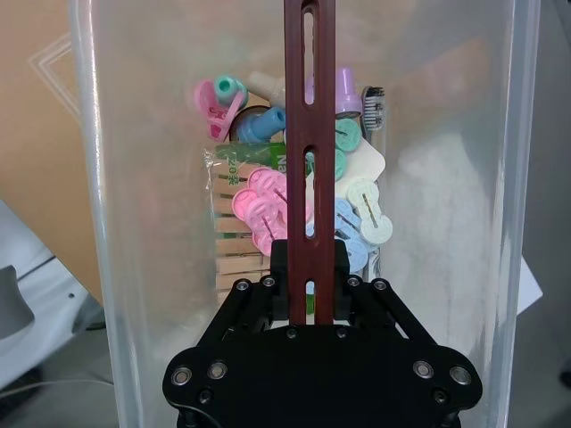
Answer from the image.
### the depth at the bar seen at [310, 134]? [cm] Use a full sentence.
By my estimate, the bar seen at [310, 134] is 14.1 centimetres from the camera.

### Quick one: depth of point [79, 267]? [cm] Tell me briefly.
The depth at point [79, 267] is 46.3 centimetres.

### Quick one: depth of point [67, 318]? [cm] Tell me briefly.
The camera is separated from point [67, 318] by 71.8 centimetres.

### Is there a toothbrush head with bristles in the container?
Yes, a brush head with bristles is visible near the top right of the pile.

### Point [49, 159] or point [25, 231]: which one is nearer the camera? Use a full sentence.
Out of point [49, 159] and point [25, 231], closest to the camera is point [49, 159].

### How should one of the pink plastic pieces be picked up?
Grip it lightly from the sides and lift it slowly so the pieces around it aren't dragged along.

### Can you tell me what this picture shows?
A view from above into a translucent plastic container holding a pile of small colourful plastic pieces, wooden strips and a brush, with a black and dark red gripper in front.

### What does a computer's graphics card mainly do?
It renders images for the display.

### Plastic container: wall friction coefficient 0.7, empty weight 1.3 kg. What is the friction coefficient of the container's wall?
It is 0.7.

